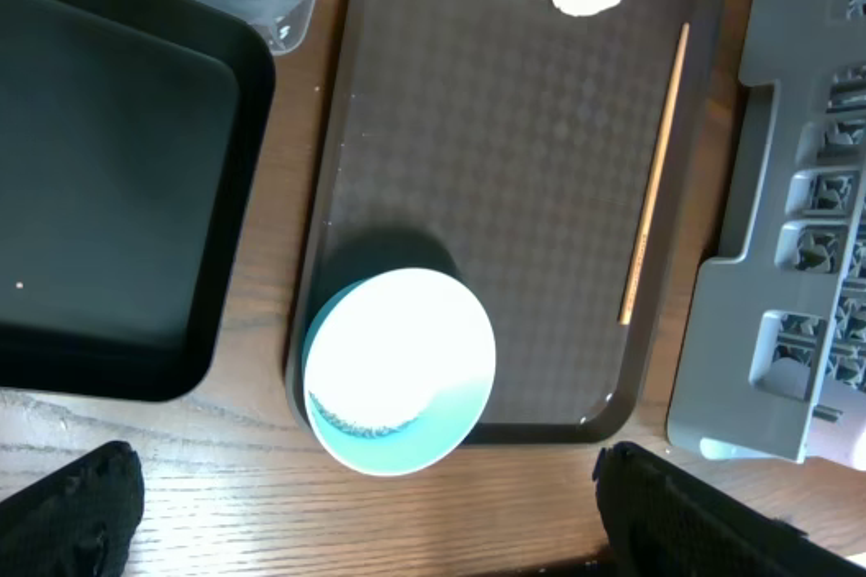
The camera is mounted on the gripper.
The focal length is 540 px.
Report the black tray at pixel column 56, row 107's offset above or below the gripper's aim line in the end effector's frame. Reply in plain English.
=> Shift 3.6 cm up.
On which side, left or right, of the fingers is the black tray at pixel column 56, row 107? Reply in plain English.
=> Left, no doubt.
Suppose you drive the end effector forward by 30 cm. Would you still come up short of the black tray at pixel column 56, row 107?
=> No
